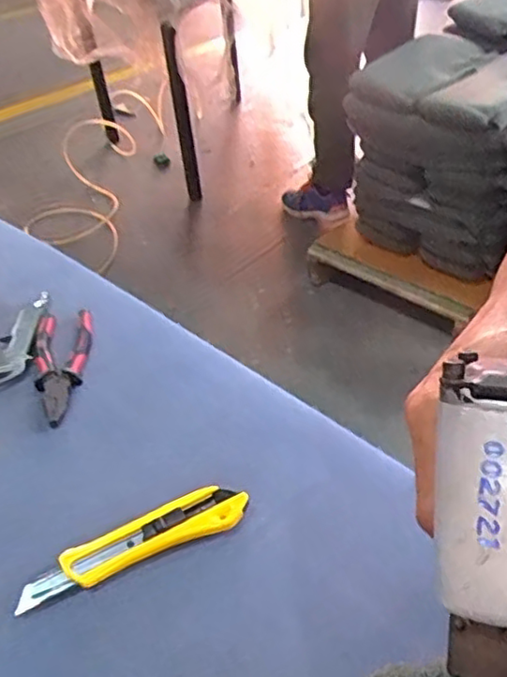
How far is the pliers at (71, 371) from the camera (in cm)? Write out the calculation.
Edge pixels: (52, 314), (52, 428)
True size across the line of sight ≈ 11.0 cm
Size in the image = 428 - 314 = 114 px
Focal length ≈ 640 px
Depth = focal length × true size / size in the image = 640 × 11.0 / 114 = 61.8 cm
